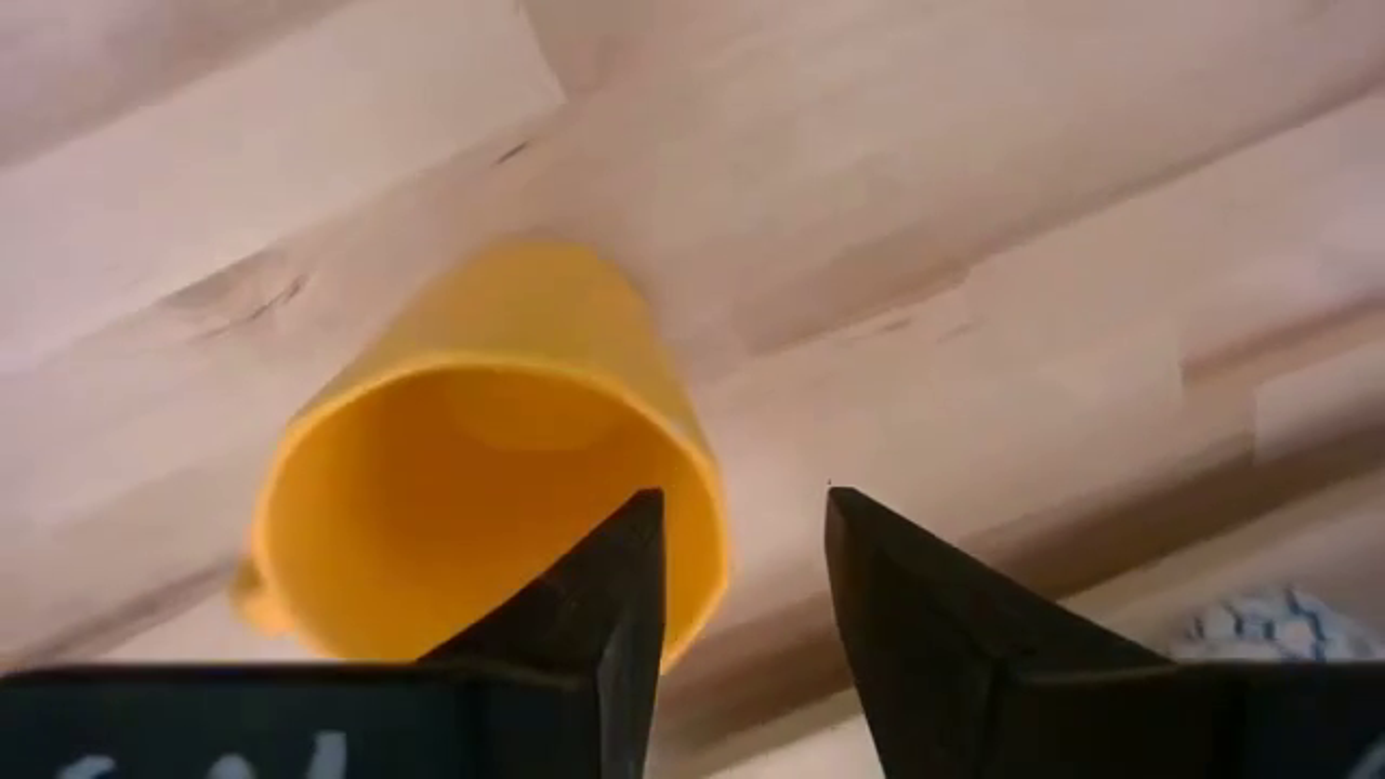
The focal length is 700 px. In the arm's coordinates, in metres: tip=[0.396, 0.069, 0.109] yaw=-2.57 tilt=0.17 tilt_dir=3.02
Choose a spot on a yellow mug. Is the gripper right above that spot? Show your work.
Yellow mug: pixel (487, 509)
Spot straight below the gripper: (674, 280)
Error right in the image ≈ -0.056 m
Error up in the image ≈ -0.051 m
Image right, in the arm's axes = (cos(yaw), sin(yaw)) = (cos(-2.57), sin(-2.57)) = (-0.841, -0.541)
Image up, in the arm's axes = (-sin(yaw), cos(yaw)) = (0.541, -0.841)
Move = error right · image right + error up · image up = -0.056 · (-0.841, -0.541) + (-0.051) · (0.541, -0.841) = (0.020, 0.073) m
Goal = tip + move = (0.396, 0.069) + (0.020, 0.073) = (0.416, 0.142) m
Distance to move = √(0.020² + 0.073²) = 0.076 m
Lined up (within 0.02 m)? 0.076 ≥ 0.02, so no
